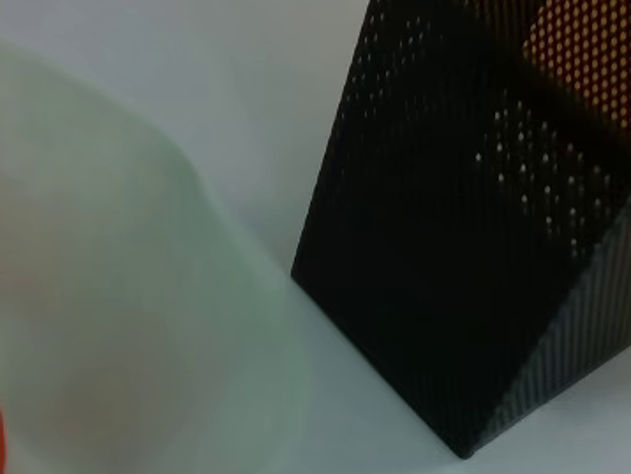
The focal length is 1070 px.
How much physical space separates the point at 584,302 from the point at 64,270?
0.411 feet

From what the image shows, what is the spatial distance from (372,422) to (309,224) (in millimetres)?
55

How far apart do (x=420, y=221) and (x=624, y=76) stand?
69mm

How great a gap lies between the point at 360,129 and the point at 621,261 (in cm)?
6.6

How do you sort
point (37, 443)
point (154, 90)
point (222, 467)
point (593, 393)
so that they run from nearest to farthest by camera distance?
point (222, 467), point (37, 443), point (593, 393), point (154, 90)

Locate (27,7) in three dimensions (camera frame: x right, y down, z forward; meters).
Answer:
(-0.099, -0.079, 0.368)

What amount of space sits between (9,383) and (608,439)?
0.158 m

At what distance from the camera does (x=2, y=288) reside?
274 millimetres

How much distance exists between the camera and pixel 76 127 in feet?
0.872

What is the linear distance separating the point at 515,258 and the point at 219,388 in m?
0.071

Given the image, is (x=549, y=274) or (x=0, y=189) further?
(x=0, y=189)

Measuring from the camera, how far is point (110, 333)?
0.261m

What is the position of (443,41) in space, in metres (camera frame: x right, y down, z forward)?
(0.026, -0.040, 0.225)

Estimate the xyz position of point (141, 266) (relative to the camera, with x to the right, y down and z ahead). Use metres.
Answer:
(-0.042, 0.007, 0.258)

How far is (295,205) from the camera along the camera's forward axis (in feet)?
1.078

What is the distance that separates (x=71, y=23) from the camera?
1.204ft

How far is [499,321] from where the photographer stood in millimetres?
244

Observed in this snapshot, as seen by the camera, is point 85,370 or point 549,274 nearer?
point 549,274

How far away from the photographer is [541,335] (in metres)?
0.236

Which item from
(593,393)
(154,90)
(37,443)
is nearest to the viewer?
(37,443)

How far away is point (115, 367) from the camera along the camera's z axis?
0.846ft

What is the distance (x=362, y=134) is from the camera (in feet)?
0.837
